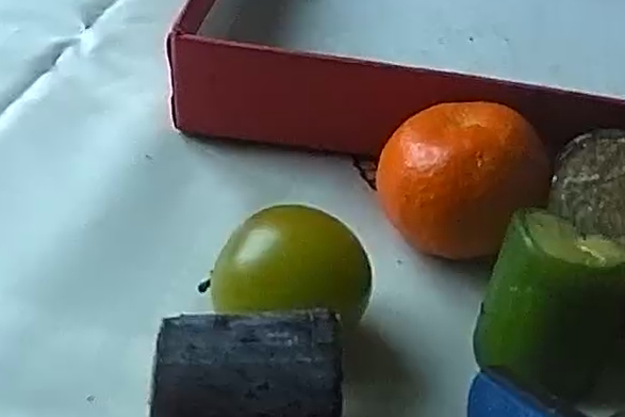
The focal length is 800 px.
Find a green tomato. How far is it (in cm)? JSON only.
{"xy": [285, 255], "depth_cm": 16.7}
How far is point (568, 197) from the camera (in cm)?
18.1
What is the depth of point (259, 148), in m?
0.248
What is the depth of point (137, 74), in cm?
28.7
